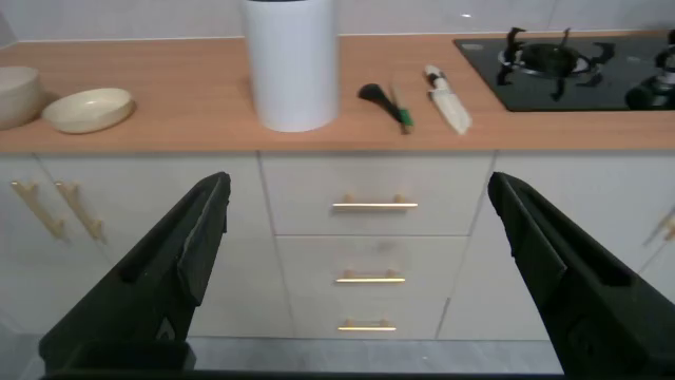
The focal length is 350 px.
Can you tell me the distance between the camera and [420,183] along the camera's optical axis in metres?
0.600

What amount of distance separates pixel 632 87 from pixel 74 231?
1152mm

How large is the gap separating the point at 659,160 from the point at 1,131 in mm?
1088

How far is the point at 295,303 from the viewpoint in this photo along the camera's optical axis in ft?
2.831

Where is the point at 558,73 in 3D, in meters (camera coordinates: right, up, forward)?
(0.449, 0.235, 0.703)

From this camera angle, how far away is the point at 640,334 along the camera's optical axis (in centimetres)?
6.6

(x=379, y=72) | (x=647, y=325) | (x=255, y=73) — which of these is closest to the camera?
(x=647, y=325)

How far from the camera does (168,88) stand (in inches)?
27.17

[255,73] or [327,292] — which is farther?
[327,292]

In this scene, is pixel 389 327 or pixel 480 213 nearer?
pixel 480 213

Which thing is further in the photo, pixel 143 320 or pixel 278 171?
pixel 278 171

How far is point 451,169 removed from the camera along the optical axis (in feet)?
1.898

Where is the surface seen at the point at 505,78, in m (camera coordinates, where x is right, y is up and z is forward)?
(0.341, 0.224, 0.703)

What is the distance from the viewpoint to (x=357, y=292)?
829 millimetres

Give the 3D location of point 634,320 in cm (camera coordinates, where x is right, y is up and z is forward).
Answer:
(5.9, -2.7, 6.9)

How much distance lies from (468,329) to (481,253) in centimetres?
34.7

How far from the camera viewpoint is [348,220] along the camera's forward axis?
66.3 centimetres

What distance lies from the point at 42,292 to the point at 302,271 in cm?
71.3

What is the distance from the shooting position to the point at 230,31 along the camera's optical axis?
0.984 metres

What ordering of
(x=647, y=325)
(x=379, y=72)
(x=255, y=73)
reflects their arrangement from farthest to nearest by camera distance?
1. (x=379, y=72)
2. (x=255, y=73)
3. (x=647, y=325)

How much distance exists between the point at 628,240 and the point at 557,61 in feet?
1.285

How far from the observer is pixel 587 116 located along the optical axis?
1.910 feet
